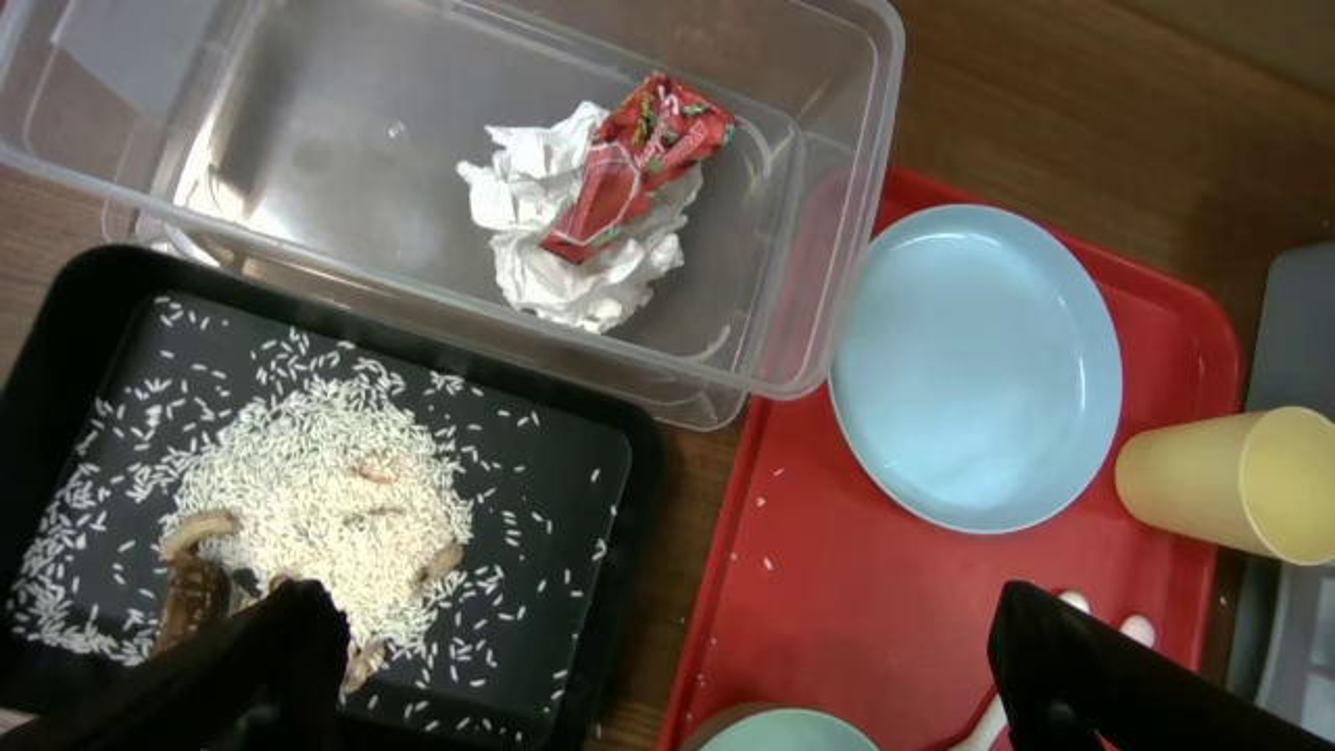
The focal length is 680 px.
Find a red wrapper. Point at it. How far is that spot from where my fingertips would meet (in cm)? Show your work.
Where the fingertips would meet: pixel (663, 617), depth ≈ 9.5 cm
Red wrapper: pixel (664, 132), depth ≈ 34.5 cm
Forward = object depth - fingertip depth = 34.5 - 9.5 = 25.0 cm
Right of the fingertips ≈ -0.2 cm
Down from the fingertips ≈ -15.9 cm
Total distance = sqrt(forward^2 + right^2 + down^2) = sqrt(25.0^2 + (-0.2)^2 + (-15.9)^2) = 29.6 cm
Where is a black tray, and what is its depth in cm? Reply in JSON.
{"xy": [132, 301], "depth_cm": 31.0}
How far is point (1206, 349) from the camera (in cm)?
42.6
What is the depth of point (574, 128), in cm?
33.6
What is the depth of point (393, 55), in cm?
35.1
